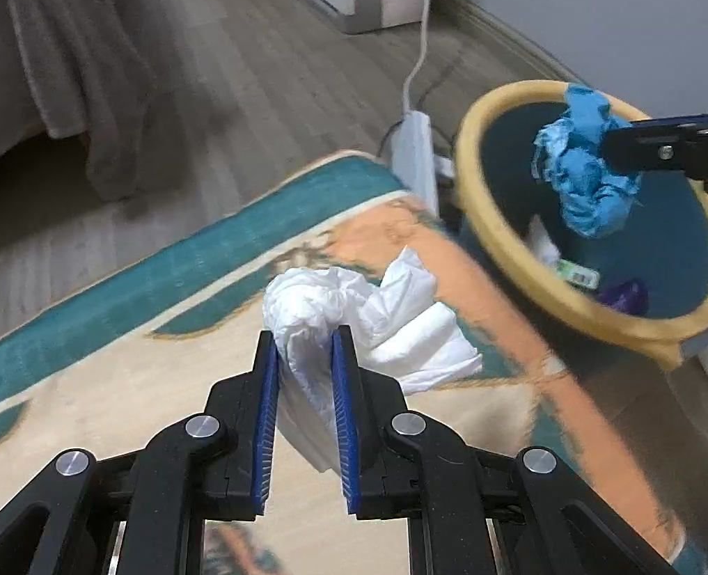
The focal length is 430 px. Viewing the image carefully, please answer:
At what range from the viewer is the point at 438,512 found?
0.06 m

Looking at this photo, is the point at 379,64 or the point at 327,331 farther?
the point at 379,64

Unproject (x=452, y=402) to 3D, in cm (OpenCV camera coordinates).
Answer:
(5.5, 6.4, 22.9)

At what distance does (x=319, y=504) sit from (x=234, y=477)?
163mm

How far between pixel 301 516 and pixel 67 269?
551 millimetres

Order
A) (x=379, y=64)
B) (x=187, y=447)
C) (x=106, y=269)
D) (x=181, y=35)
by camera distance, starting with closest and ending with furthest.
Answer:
1. (x=187, y=447)
2. (x=106, y=269)
3. (x=379, y=64)
4. (x=181, y=35)

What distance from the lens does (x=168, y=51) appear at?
860 millimetres

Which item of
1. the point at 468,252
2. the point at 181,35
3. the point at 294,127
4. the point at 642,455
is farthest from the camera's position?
the point at 181,35

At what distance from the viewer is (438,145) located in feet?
2.10

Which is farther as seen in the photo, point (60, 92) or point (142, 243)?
point (142, 243)

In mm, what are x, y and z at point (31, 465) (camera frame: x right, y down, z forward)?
(-203, 125, 204)

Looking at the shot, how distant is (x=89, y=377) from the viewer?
0.23 m

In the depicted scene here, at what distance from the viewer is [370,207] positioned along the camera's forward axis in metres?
0.29

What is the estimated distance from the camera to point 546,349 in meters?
0.25

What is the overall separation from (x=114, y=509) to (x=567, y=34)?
34.47 inches

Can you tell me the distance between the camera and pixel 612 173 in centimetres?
16.0

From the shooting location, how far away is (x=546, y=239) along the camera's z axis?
42.3 centimetres

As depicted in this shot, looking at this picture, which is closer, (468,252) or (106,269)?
(468,252)

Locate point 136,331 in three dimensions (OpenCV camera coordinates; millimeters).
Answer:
(-137, 31, 247)

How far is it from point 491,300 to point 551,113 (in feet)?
0.70

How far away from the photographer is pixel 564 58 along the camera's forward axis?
664 mm

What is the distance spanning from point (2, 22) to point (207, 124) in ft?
1.37

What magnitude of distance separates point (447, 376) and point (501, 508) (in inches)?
2.82
